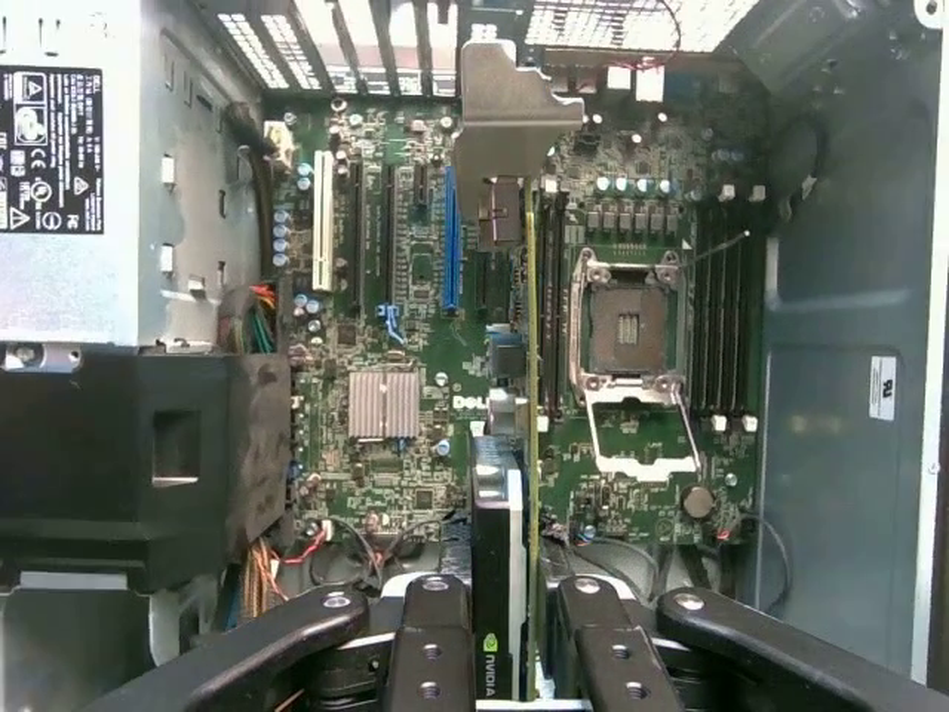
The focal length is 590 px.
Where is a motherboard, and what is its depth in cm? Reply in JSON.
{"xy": [407, 315], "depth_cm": 37.8}
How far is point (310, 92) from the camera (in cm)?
36.3
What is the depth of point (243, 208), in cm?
34.4
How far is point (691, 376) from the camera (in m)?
0.384
